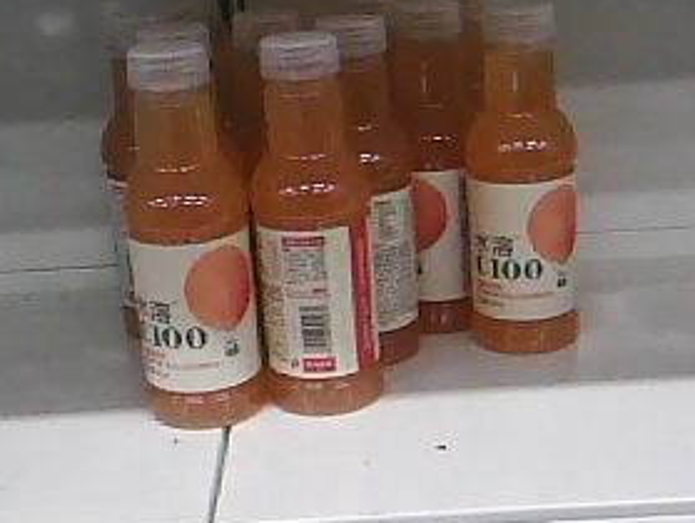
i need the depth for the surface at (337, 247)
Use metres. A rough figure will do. approx. 0.63 m
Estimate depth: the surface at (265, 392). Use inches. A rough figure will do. approx. 27 in
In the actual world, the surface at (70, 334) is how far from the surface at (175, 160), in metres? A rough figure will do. approx. 0.22 m
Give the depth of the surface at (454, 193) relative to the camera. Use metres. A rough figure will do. approx. 0.73 m
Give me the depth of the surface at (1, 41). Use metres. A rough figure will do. approx. 0.83 m
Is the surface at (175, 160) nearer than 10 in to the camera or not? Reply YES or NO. NO
